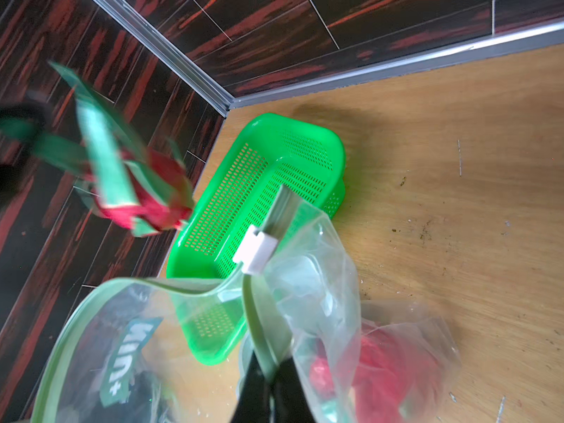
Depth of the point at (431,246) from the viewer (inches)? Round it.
12 inches.
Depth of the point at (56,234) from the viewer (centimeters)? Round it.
56 centimeters.
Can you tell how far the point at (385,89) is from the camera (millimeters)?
432 millimeters.
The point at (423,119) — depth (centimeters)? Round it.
37 centimeters.
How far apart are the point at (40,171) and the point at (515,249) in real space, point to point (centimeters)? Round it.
86 centimeters.
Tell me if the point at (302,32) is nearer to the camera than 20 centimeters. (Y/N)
N.
